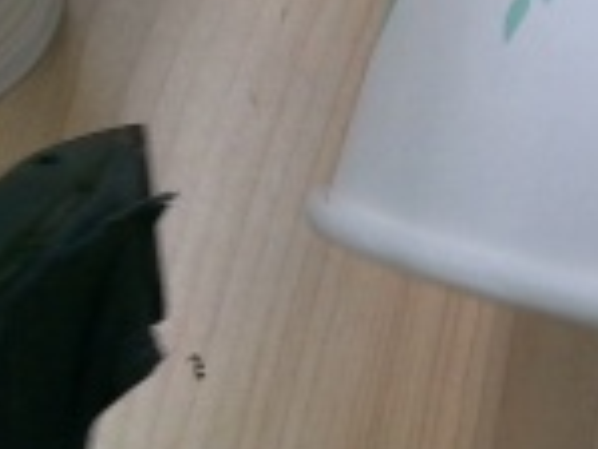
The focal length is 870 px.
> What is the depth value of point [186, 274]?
20.3 cm
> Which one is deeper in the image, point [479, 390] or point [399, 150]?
point [479, 390]
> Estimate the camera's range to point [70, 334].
7.9 cm
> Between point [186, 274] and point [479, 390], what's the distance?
7.0 cm
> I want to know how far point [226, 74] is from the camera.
21.9 cm
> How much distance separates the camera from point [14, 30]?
20.8 cm
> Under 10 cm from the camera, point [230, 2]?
no
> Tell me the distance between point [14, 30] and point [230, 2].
5.1 cm
